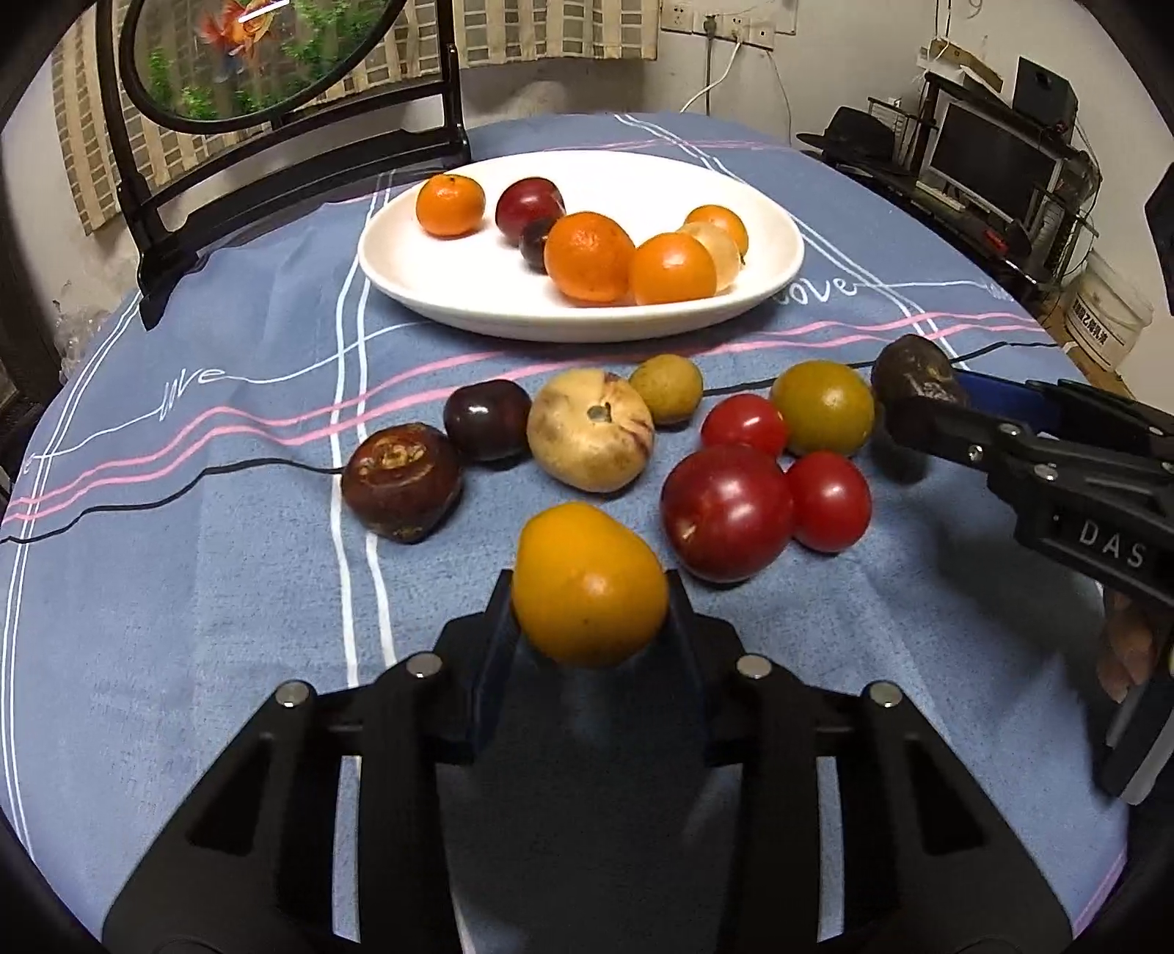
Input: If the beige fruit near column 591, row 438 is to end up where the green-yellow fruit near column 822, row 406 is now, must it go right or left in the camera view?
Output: right
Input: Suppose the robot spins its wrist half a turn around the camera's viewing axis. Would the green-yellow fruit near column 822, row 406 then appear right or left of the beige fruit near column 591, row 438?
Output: left
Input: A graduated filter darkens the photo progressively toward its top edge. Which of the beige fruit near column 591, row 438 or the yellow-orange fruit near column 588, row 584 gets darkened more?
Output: the beige fruit
